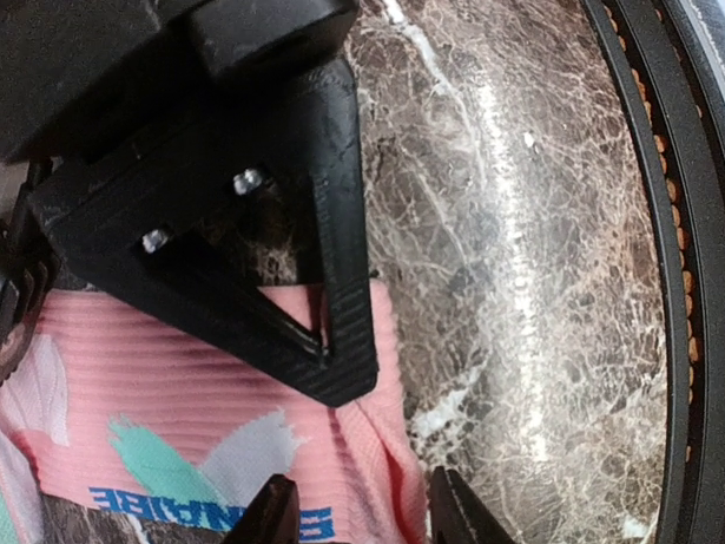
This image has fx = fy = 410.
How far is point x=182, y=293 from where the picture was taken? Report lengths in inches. 3.0
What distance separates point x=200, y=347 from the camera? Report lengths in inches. 4.5
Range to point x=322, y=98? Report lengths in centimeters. 6.2
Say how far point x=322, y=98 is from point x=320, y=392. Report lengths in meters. 0.070
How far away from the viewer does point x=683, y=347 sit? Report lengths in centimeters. 10.9
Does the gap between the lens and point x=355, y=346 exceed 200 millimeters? No.
